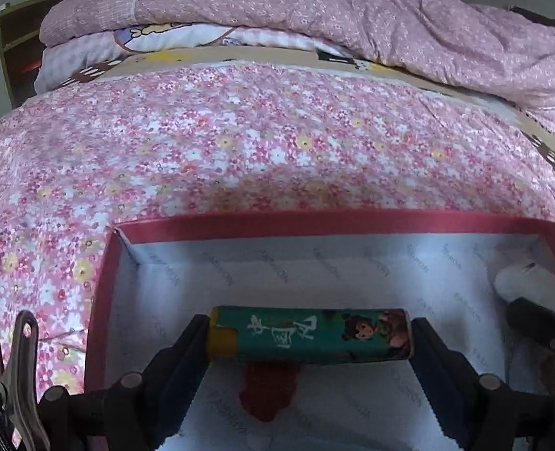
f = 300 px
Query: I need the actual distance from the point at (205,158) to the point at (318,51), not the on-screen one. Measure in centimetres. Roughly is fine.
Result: 48 centimeters.
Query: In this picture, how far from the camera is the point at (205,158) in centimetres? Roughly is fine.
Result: 21 centimeters.
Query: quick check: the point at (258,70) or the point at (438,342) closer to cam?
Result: The point at (438,342).
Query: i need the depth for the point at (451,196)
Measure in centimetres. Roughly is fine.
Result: 20 centimeters.
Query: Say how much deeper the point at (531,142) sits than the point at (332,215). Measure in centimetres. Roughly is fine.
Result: 28 centimeters.
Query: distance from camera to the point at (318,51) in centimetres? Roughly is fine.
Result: 55 centimeters.
